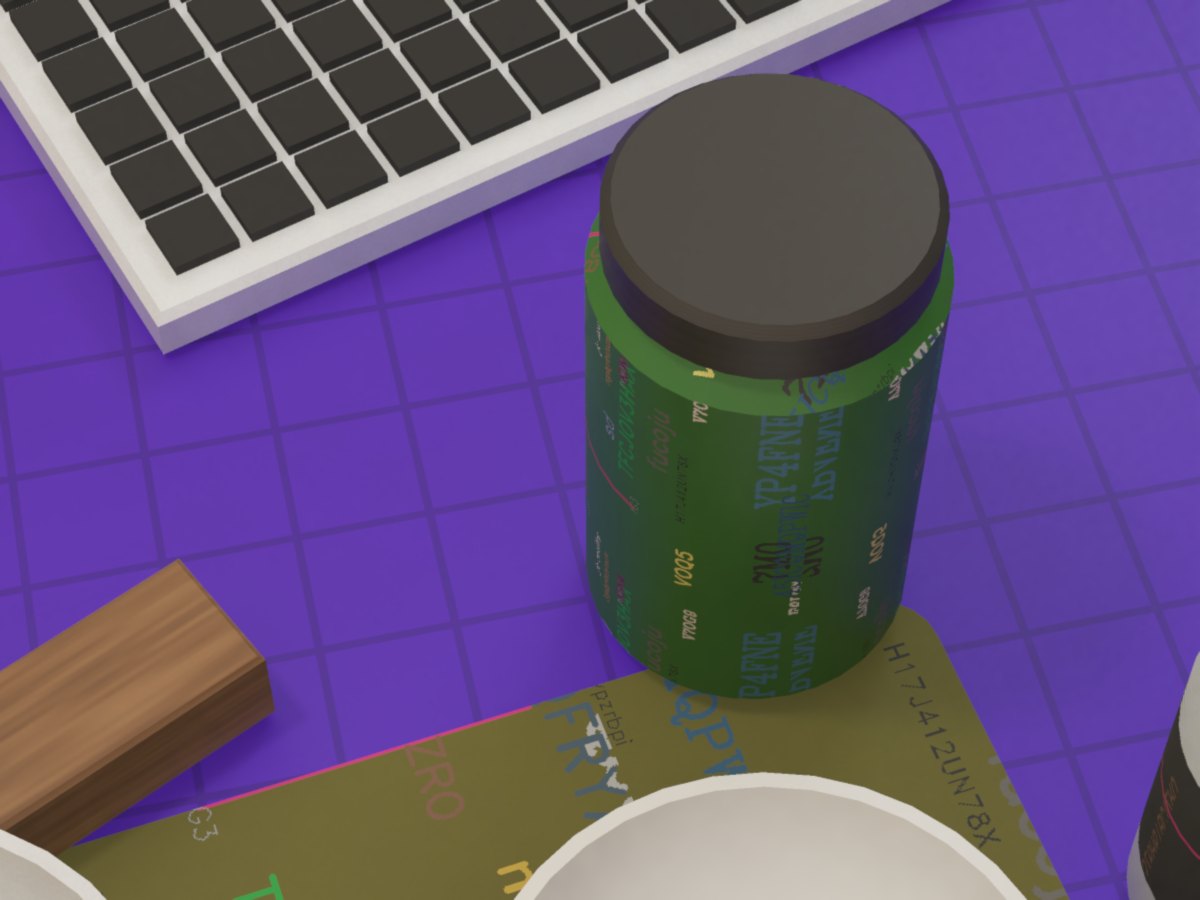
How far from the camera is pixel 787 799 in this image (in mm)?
521

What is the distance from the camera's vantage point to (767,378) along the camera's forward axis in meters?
0.48

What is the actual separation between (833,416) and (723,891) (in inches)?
3.96

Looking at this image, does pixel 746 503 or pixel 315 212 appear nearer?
pixel 746 503

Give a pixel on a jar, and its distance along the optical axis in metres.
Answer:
[760,379], 0.487 metres

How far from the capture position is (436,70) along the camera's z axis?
2.154ft

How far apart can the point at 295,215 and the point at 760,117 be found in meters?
0.16

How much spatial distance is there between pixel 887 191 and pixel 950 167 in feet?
0.57

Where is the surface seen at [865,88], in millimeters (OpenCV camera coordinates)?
(65, -88, 676)

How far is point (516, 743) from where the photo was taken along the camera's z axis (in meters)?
0.57

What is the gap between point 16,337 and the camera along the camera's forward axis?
0.63 meters

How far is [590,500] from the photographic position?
555 mm

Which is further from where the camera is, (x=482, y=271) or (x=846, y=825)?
(x=482, y=271)

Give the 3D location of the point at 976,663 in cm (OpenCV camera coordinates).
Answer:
(7.9, 4.5, 58.2)

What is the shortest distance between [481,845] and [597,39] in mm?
208

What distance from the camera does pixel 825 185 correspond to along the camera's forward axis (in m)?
0.49

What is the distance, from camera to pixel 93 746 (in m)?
0.54

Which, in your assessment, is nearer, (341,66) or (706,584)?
(706,584)
